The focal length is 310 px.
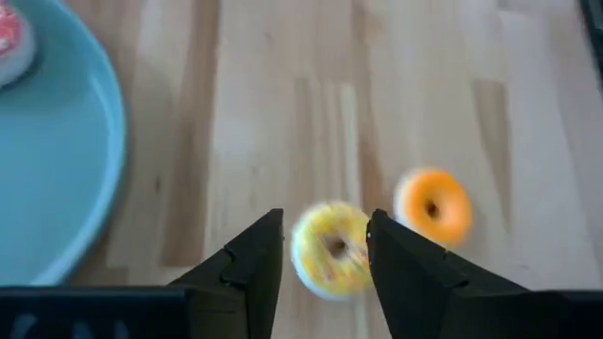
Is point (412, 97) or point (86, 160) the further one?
point (412, 97)

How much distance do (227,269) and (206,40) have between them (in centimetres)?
16.0

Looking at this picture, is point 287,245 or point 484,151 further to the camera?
point 484,151

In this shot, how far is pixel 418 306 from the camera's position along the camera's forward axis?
70mm

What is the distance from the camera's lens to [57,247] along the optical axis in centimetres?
13.5

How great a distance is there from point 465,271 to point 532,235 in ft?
0.62

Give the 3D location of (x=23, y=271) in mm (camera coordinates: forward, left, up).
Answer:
(130, 119, -44)

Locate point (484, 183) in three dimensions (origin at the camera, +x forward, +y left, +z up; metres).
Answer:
(0.208, -0.124, -0.010)

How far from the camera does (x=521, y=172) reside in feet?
0.71

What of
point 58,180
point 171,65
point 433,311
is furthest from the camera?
point 171,65

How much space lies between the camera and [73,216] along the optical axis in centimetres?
13.9

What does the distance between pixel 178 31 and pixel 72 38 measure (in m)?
0.05

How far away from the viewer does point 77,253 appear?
0.13 m

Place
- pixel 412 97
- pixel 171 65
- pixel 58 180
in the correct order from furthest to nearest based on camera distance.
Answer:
pixel 412 97 > pixel 171 65 > pixel 58 180

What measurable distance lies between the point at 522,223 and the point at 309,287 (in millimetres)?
158

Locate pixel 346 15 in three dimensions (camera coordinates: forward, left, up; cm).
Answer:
(21.4, -3.1, 10.7)

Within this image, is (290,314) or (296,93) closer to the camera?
(290,314)

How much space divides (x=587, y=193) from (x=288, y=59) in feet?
0.79

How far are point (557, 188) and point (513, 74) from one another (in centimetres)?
9.3

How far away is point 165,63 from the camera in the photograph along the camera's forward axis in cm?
17.5

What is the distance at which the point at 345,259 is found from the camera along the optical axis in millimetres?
154

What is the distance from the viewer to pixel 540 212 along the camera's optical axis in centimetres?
21.3

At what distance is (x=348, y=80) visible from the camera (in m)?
0.20
